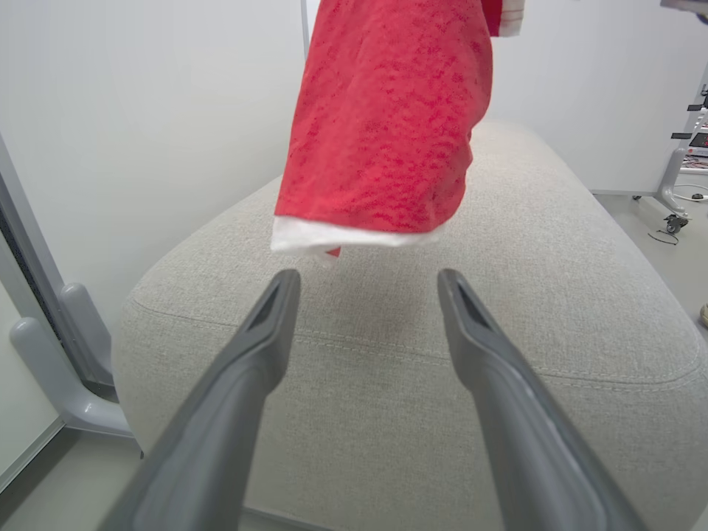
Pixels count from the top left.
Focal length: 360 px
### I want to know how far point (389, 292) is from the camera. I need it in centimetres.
It's 29.6 centimetres away.

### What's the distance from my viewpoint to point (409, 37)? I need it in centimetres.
Close to 16.7 centimetres.

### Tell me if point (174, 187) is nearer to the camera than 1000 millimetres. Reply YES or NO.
YES.

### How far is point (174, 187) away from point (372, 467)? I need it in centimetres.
Somewhere around 66.6 centimetres.

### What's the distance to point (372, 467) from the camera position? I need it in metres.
It's 0.288 metres away.

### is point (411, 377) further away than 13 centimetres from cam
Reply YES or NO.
YES.

